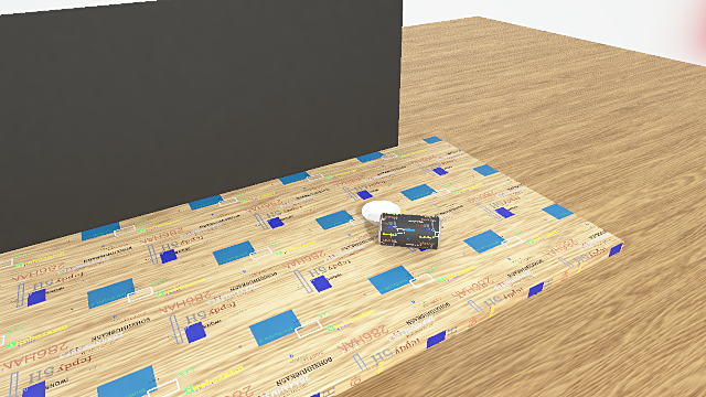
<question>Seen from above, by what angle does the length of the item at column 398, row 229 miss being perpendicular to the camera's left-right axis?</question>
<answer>80°</answer>
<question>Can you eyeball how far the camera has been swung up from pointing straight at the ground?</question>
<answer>58°</answer>
